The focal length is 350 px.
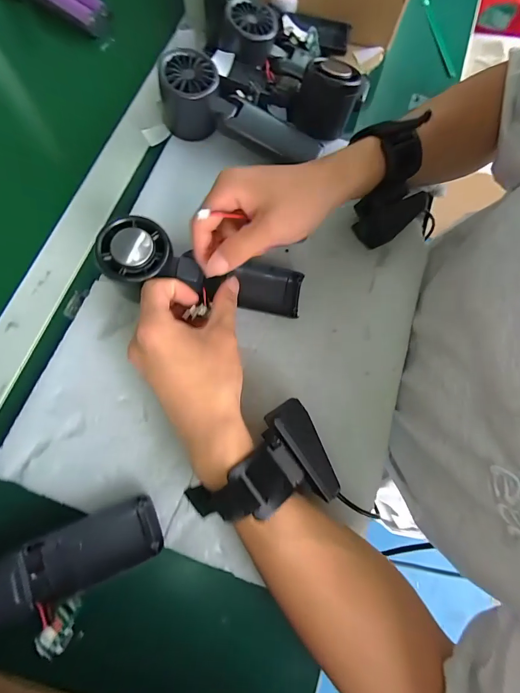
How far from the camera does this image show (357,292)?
12.18 inches

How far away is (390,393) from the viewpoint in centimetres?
30.0

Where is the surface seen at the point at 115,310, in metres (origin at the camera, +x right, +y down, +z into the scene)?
(-0.125, -0.033, 0.296)

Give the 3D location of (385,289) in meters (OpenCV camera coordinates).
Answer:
(0.113, -0.053, 0.311)

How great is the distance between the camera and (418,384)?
28.6cm

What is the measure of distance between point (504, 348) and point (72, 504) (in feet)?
1.01

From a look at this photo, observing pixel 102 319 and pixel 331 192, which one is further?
pixel 102 319

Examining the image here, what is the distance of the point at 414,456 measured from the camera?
0.28m

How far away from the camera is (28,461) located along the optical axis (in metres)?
0.26

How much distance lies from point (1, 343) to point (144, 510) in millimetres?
188

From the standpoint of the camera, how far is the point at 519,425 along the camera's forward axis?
182 millimetres

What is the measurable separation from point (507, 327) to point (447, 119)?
0.23 meters

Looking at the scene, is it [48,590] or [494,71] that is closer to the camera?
[48,590]

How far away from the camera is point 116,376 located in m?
0.28

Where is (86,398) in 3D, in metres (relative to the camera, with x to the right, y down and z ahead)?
(-0.139, 0.040, 0.277)

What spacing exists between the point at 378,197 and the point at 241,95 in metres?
0.17

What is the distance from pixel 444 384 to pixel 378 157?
17.6cm

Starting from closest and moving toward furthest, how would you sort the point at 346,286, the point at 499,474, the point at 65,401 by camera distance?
the point at 499,474
the point at 65,401
the point at 346,286

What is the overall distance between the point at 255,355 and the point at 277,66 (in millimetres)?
310

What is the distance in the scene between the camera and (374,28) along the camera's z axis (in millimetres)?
375

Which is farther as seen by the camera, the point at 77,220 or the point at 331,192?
the point at 77,220

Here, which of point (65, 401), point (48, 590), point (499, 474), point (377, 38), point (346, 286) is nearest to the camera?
point (499, 474)

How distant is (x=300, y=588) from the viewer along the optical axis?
0.714 feet
